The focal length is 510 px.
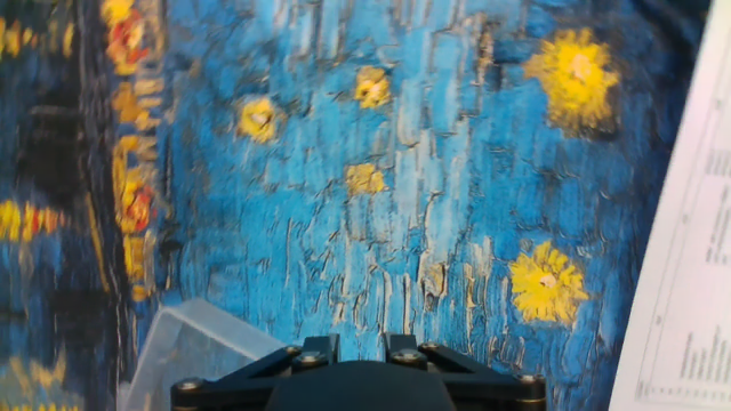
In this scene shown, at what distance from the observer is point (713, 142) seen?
28.0 cm

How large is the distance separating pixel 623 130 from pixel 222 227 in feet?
0.805

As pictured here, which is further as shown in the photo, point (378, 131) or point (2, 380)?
point (2, 380)

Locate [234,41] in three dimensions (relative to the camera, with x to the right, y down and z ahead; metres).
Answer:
(-0.080, -0.095, 0.308)

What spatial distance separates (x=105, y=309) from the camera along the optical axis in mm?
332

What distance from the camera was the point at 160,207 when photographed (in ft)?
1.056

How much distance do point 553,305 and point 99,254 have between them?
28.3 centimetres

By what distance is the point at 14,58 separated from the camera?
319 mm

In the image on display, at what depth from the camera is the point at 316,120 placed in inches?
12.14

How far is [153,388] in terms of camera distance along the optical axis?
1.096 feet

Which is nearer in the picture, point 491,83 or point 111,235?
point 491,83

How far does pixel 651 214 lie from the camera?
30.2 centimetres

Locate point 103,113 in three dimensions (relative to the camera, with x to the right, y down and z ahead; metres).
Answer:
(-0.163, -0.053, 0.319)

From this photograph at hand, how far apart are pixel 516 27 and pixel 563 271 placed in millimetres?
145

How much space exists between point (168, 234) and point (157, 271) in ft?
0.081

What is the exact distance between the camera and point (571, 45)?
296 millimetres

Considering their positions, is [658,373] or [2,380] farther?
[2,380]

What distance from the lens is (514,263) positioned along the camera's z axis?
31.0cm

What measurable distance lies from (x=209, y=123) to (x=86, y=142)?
0.079m

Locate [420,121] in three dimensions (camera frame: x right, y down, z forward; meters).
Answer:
(0.031, -0.047, 0.306)

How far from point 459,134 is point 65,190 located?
0.809 feet
